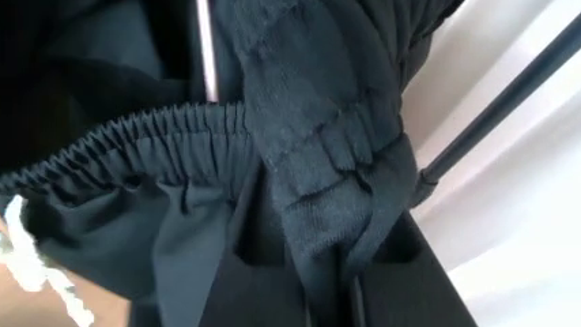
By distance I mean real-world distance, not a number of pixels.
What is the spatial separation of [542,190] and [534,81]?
427 millimetres

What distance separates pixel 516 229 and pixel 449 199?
6.33 inches

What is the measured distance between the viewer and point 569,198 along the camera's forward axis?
27.80 inches

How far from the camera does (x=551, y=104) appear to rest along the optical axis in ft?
2.234

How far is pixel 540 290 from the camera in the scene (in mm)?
851

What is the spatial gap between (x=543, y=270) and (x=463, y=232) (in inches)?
6.07

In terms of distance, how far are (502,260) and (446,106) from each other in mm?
340

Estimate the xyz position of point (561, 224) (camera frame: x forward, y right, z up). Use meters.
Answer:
(0.741, 0.448, -0.100)

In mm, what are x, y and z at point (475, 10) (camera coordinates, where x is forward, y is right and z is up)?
(675, 286, 237)

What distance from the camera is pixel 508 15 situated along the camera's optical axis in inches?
24.31

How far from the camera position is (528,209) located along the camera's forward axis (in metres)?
0.767

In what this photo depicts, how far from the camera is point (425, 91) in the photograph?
2.663ft

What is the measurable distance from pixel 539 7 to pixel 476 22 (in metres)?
0.110

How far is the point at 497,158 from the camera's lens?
81.1 cm

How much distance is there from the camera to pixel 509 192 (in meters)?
0.790

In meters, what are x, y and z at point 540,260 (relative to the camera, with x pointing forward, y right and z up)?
(0.813, 0.454, -0.176)

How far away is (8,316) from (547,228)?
1160 millimetres

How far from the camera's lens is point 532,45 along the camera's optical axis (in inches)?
23.31
